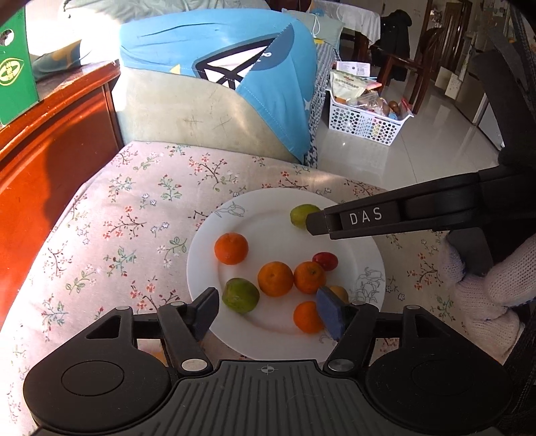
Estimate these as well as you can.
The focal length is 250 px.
A guess about which side of the green fruit at (241, 294) the red tomato at (328, 261) is on turned out correct. Which side was guessed, right or left?
(A) left
(B) right
-> B
To set a block down between the red tomato at (328, 261) and the green fruit at (241, 294) in the image, which side of the red tomato at (328, 261) should it go on, right or left?
(A) left
(B) right
-> A
